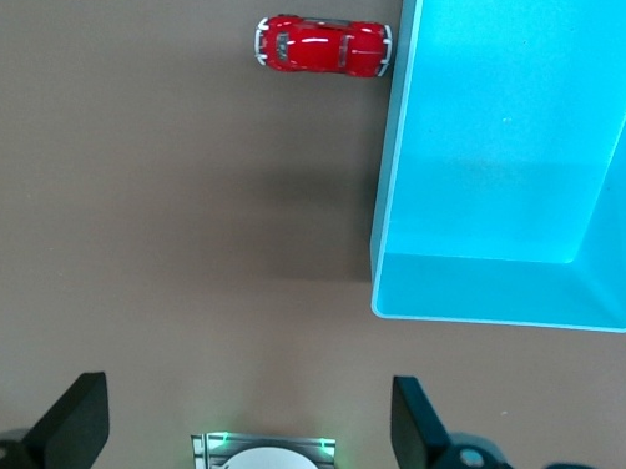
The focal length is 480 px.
the red beetle toy at pixel (323, 45) width (real) = 1.7 inches.
the red beetle toy at pixel (323, 45) tip-to-tip length = 4.6 inches.
range to the blue box at pixel (508, 122) = 17.7 inches.
